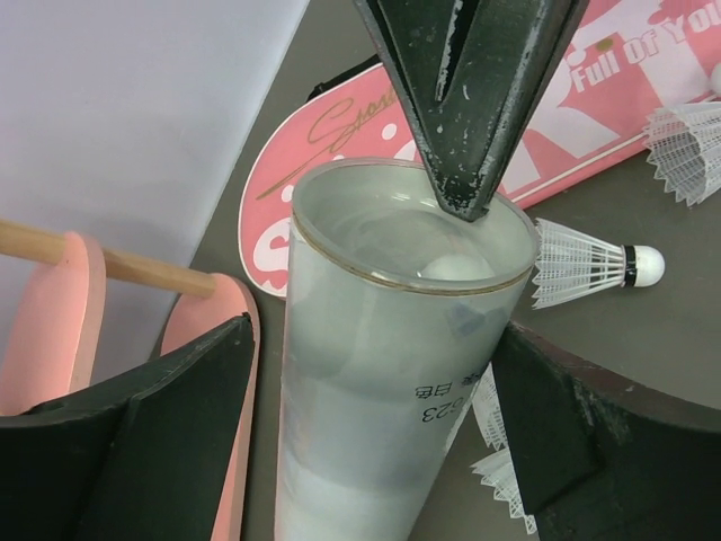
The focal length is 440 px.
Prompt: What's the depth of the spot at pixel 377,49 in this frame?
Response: Somewhere near 12.9 centimeters.

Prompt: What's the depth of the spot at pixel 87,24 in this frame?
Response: Somewhere near 48.9 centimeters.

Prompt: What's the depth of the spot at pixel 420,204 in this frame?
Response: Somewhere near 14.3 centimeters.

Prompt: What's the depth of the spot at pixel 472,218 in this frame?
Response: Somewhere near 13.4 centimeters.

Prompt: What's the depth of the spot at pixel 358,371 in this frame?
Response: Somewhere near 11.3 centimeters.

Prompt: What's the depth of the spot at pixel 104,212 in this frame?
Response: Somewhere near 57.3 centimeters.

